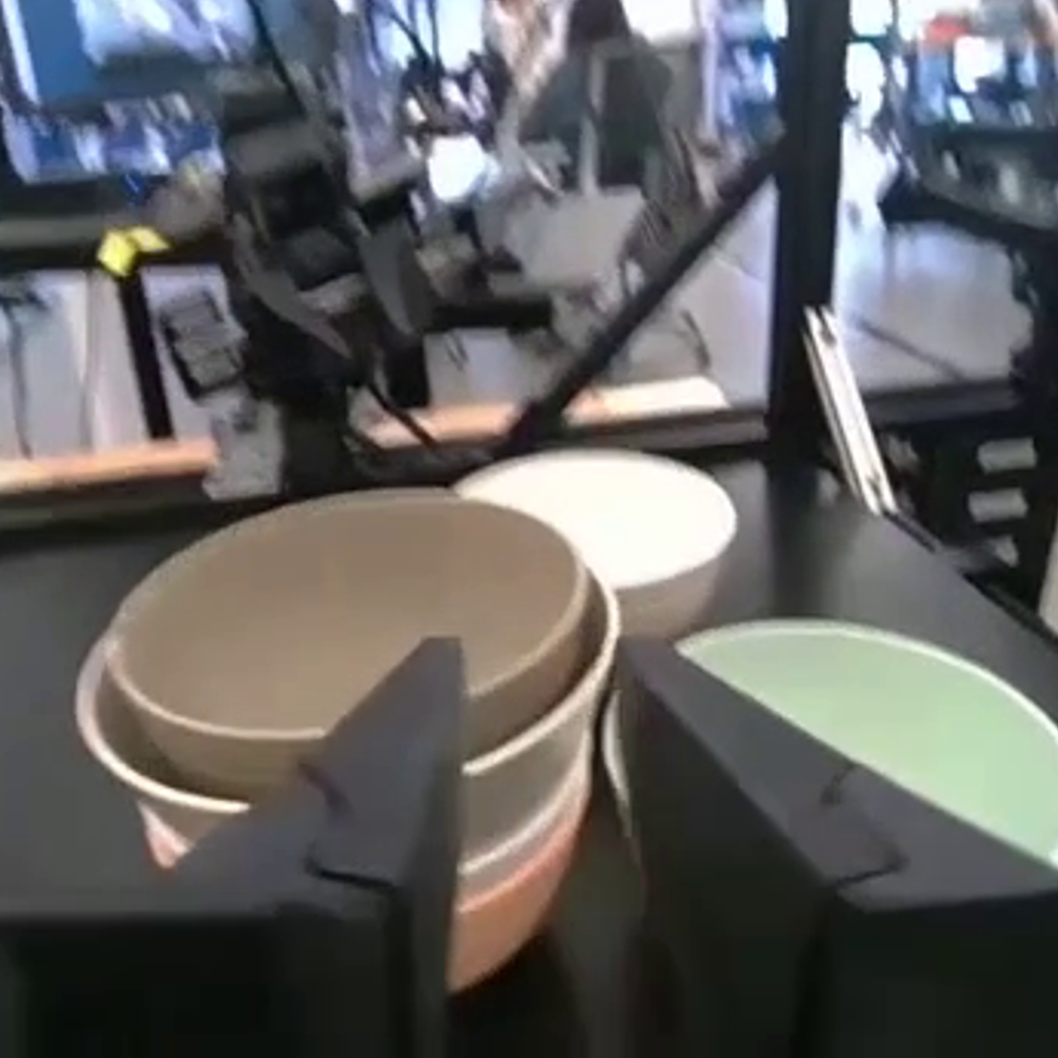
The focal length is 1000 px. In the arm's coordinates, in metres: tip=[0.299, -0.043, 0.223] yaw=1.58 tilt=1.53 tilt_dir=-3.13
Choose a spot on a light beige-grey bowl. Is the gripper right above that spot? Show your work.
Light beige-grey bowl: pixel (265, 630)
Where the gripper would land: below the picture
Offset right in the picture ≈ -0.089 m
Offset up in the picture ≈ 0.233 m
Picture right, in the arm's axes = (cos(yaw), sin(yaw)) = (cos(1.58), sin(1.58)) = (-0.009, 1.000)
Picture up, in the arm's axes = (-sin(yaw), cos(yaw)) = (-1.000, -0.009)
Move = offset right × picture right + offset up × picture up = -0.089 × (-0.009, 1.000) + 0.233 × (-1.000, -0.009) = (-0.232, -0.091) m
Target = tip + move = (0.299, -0.043) + (-0.232, -0.091) = (0.067, -0.134) m
Distance to move = √((-0.232)² + (-0.091)²) = 0.249 m
Lined up (within 0.02 m)? 0.249 ≥ 0.02, so no
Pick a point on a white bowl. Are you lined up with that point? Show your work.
White bowl: pixel (645, 516)
Where the gripper would land: below the picture
Offset right in the picture ≈ 0.083 m
Offset up in the picture ≈ 0.405 m
Picture right, in the arm's axes = (cos(yaw), sin(yaw)) = (cos(1.58), sin(1.58)) = (-0.009, 1.000)
Picture up, in the arm's axes = (-sin(yaw), cos(yaw)) = (-1.000, -0.009)
Move = offset right × picture right + offset up × picture up = 0.083 × (-0.009, 1.000) + 0.405 × (-1.000, -0.009) = (-0.406, 0.079) m
Target = tip + move = (0.299, -0.043) + (-0.406, 0.079) = (-0.107, 0.036) m
Distance to move = √((-0.406)² + 0.079²) = 0.414 m
Lined up (within 0.02 m)? 0.414 ≥ 0.02, so no
